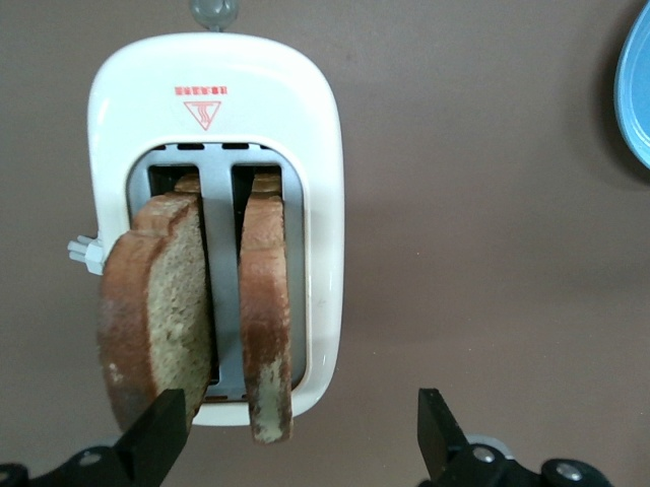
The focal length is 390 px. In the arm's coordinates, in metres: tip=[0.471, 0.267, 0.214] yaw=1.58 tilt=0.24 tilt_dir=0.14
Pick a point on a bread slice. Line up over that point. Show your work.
Bread slice: at (262, 261)
Spot straight below the gripper: (306, 325)
Offset right in the picture ≈ -0.013 m
Offset up in the picture ≈ 0.058 m
Picture right, in the arm's axes = (cos(yaw), sin(yaw)) = (cos(1.58), sin(1.58)) = (-0.009, 1.000)
Picture up, in the arm's axes = (-sin(yaw), cos(yaw)) = (-1.000, -0.009)
Move = offset right × picture right + offset up × picture up = -0.013 × (-0.009, 1.000) + 0.058 × (-1.000, -0.009) = (-0.058, -0.014) m
New position = tip + move = (0.471, 0.267) + (-0.058, -0.014) = (0.413, 0.253) m
Length of the move = √((-0.058)² + (-0.014)²) = 0.060 m
Lined up already (within 0.02 m)? 0.060 ≥ 0.02, so no
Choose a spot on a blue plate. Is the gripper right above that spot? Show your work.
Blue plate: at (633, 75)
Spot straight below the gripper: (306, 325)
Offset right in the picture ≈ 0.281 m
Offset up in the picture ≈ 0.140 m
Picture right, in the arm's axes = (cos(yaw), sin(yaw)) = (cos(1.58), sin(1.58)) = (-0.009, 1.000)
Picture up, in the arm's axes = (-sin(yaw), cos(yaw)) = (-1.000, -0.009)
Move = offset right × picture right + offset up × picture up = 0.281 × (-0.009, 1.000) + 0.140 × (-1.000, -0.009) = (-0.143, 0.280) m
New position = tip + move = (0.471, 0.267) + (-0.143, 0.280) = (0.328, 0.547) m
Length of the move = √((-0.143)² + 0.280²) = 0.314 m
Lined up (within 0.02 m)? 0.314 ≥ 0.02, so no
